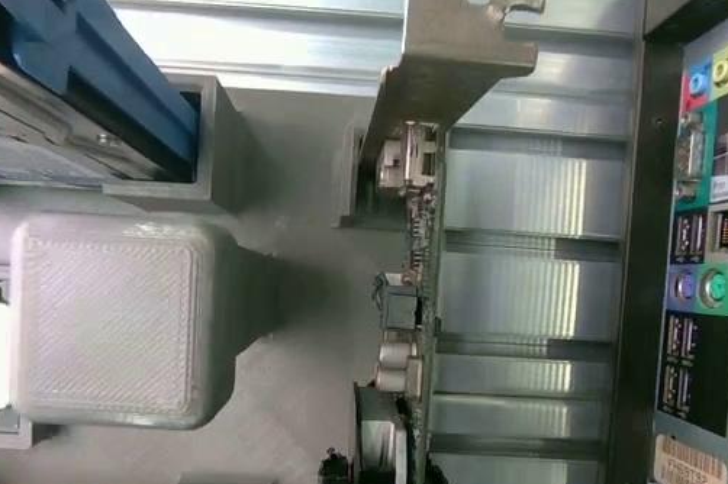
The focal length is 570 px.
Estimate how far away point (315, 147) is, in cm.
21.1
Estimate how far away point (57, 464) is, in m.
0.214
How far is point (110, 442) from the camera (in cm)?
21.4
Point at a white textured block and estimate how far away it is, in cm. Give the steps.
Location: (123, 341)
Edge pixels: (14, 316), (231, 326)
Span in the image = sqrt((231 - 14)^2 + (326 - 316)^2) = 217 px
Actual span: about 2.8 cm
Depth = focal length * actual span / span in the image = 570 * 2.8 / 217 = 7.4 cm
